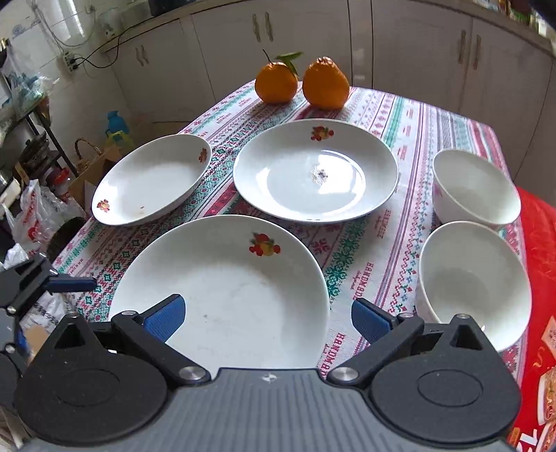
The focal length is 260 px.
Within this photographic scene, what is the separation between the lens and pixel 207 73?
1.14 meters

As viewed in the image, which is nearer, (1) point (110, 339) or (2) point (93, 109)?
(1) point (110, 339)

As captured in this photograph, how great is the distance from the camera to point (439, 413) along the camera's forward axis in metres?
0.04

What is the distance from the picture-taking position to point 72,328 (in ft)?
0.22

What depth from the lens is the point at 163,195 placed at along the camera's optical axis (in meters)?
0.32

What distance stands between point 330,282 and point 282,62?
389 mm

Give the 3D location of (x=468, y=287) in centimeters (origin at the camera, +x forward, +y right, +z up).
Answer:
(17.5, 17.6, -4.2)

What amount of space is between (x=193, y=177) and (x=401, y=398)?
335 millimetres

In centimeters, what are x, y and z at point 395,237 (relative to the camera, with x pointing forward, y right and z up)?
(23.2, 12.3, 0.1)

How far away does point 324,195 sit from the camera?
10.91 inches

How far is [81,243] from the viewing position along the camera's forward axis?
298 millimetres

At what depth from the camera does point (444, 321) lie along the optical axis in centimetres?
17.1

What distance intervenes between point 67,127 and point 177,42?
90.9cm

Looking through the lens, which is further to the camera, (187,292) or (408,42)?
(408,42)

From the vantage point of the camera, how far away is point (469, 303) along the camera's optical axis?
0.559 feet

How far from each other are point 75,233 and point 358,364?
116.3 centimetres

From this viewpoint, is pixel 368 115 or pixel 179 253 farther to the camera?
pixel 368 115
